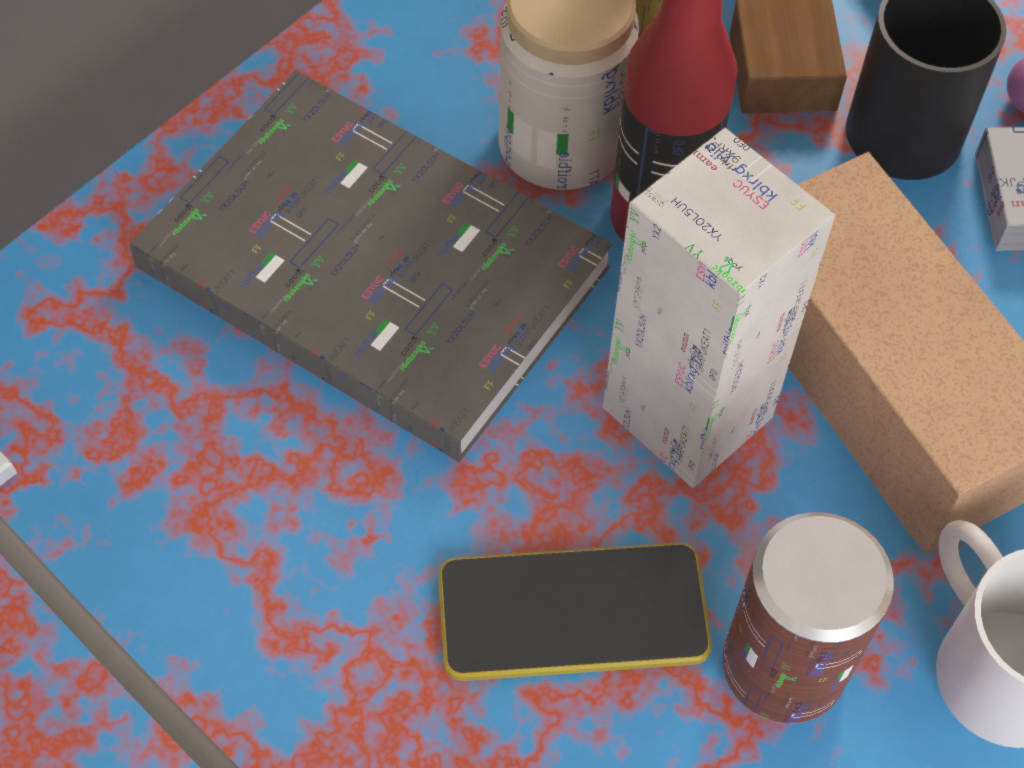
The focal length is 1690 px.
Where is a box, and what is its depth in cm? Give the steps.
Location: (911, 360)
Opposite edges: (819, 410), (981, 291)
Size in pixels = √((981 − 819)² + (410 − 291)²) = 201 px
Real size ≈ 11.2 cm
Distance = focal length × real size ÷ size in pixels = 1690 × 11.2 ÷ 201 = 94.2 cm
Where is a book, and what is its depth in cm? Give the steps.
Location: (374, 261)
Opposite edges: (212, 157), (540, 356)
Size in pixels = √((540 − 212)² + (356 − 157)²) = 384 px
Real size ≈ 23.7 cm
Distance = focal length × real size ÷ size in pixels = 1690 × 23.7 ÷ 384 = 104.3 cm
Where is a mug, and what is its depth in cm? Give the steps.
Location: (967, 646)
Opposite edges: (980, 529), (980, 736)
Size in pixels = 736 − 529 = 207 px
Real size ≈ 10.9 cm
Distance = focal length × real size ÷ size in pixels = 1690 × 10.9 ÷ 207 = 89.0 cm
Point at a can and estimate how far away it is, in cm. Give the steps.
Location: (806, 616)
Opposite edges: (743, 587), (866, 648)
Size in pixels = √((866 − 743)² + (648 − 587)²) = 137 px
Real size ≈ 6.3 cm
Distance = focal length × real size ÷ size in pixels = 1690 × 6.3 ÷ 137 = 77.7 cm
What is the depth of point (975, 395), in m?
0.893
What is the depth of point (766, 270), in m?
0.782
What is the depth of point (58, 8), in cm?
110.1
